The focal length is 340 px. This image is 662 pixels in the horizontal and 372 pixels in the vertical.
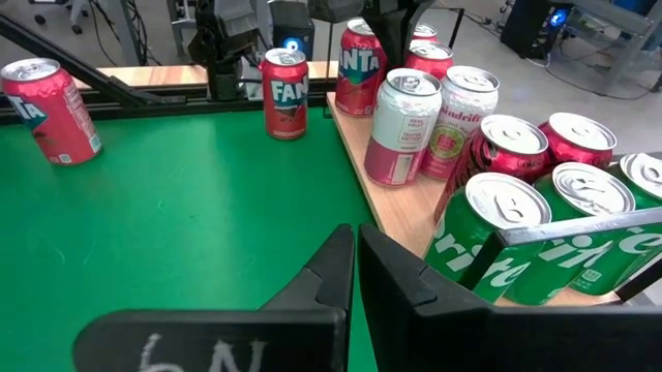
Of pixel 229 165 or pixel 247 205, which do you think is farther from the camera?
pixel 229 165

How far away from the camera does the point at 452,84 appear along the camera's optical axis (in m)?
0.339

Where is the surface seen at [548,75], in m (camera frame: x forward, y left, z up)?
(2.786, -1.846, 0.897)

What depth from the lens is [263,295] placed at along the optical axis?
0.332m

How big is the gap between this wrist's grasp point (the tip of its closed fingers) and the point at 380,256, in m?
0.029

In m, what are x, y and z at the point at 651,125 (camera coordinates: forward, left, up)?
(2.299, -2.234, 0.396)

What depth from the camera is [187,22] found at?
239.5 cm

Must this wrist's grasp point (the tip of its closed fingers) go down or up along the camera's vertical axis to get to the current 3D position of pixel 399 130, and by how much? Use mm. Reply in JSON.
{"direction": "up", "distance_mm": 70}

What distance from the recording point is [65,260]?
0.340m

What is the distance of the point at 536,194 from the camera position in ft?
0.723

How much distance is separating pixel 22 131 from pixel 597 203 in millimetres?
680

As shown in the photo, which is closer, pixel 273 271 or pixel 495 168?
pixel 495 168

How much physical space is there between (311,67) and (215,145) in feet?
0.983

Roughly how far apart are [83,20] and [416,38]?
329.9 cm

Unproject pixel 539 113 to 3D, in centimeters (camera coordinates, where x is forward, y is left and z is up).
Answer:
(231.4, -146.6, 48.5)

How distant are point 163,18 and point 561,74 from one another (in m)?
3.453

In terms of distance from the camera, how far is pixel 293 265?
0.360 meters

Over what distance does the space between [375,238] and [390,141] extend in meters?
0.266

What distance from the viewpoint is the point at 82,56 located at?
225.2cm

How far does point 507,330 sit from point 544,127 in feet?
1.045

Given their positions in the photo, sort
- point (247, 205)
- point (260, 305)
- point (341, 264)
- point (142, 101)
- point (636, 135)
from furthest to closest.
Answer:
point (636, 135)
point (142, 101)
point (247, 205)
point (260, 305)
point (341, 264)

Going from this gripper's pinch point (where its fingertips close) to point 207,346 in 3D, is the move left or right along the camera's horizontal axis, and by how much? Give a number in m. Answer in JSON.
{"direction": "left", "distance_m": 0.023}

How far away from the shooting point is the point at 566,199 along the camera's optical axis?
0.723 ft

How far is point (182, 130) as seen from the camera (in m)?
0.512

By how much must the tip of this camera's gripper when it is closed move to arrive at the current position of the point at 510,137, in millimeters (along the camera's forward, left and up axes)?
(161, -137, 55)

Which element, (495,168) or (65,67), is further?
(65,67)

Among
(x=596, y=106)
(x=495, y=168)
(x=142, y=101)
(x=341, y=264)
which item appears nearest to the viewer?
(x=341, y=264)
